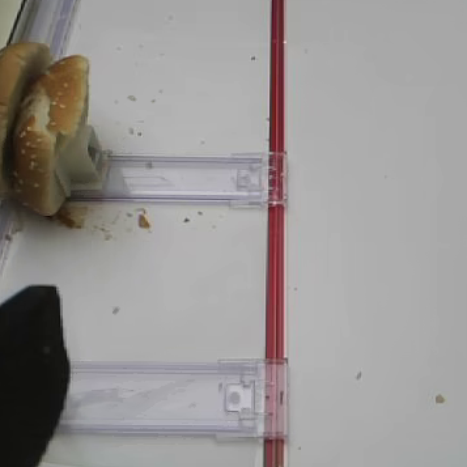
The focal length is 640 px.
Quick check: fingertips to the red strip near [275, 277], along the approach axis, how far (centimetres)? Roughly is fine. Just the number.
22
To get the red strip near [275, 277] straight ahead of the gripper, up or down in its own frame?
down
